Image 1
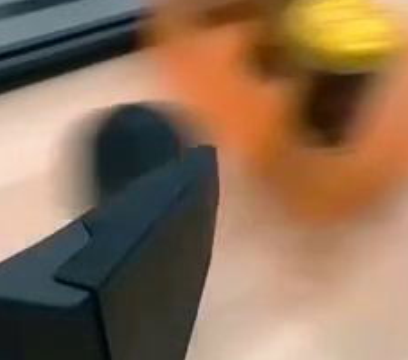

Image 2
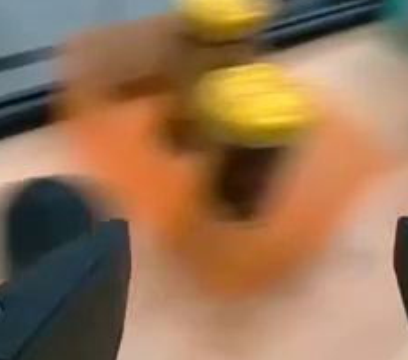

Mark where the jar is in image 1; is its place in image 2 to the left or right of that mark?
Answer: Left.
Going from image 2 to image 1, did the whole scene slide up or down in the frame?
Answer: Up.
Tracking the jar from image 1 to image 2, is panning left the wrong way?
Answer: No.
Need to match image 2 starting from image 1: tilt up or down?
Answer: Up.
